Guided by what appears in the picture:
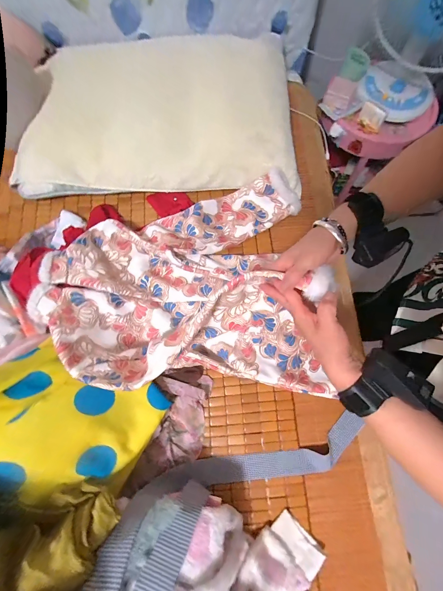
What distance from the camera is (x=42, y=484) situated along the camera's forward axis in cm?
38.8

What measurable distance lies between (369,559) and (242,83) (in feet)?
3.327

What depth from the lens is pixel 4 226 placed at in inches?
26.03

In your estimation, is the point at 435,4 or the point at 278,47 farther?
the point at 278,47

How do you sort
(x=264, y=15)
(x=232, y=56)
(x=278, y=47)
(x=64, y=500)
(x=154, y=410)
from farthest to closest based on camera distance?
(x=278, y=47)
(x=264, y=15)
(x=232, y=56)
(x=154, y=410)
(x=64, y=500)

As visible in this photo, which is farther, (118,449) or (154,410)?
(154,410)

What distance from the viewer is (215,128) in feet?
1.861

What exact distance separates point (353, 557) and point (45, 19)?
1385mm

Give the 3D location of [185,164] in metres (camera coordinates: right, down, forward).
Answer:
(-0.084, -0.311, 0.614)

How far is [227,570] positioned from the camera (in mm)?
388

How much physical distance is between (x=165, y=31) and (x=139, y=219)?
0.493m

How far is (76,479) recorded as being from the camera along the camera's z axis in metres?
0.411

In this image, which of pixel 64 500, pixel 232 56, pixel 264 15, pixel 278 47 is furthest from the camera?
pixel 278 47

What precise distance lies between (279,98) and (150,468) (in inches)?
33.10

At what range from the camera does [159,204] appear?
0.663 metres

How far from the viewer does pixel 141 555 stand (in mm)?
359

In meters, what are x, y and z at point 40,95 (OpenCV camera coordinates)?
(-0.432, -0.476, 0.623)

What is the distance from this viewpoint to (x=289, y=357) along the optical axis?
0.550 m

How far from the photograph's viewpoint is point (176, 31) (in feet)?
2.182

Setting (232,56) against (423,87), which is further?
(423,87)

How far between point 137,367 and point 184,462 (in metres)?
0.208

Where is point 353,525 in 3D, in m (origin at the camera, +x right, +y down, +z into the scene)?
(0.266, 0.462, 0.516)

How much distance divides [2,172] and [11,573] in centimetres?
86.3
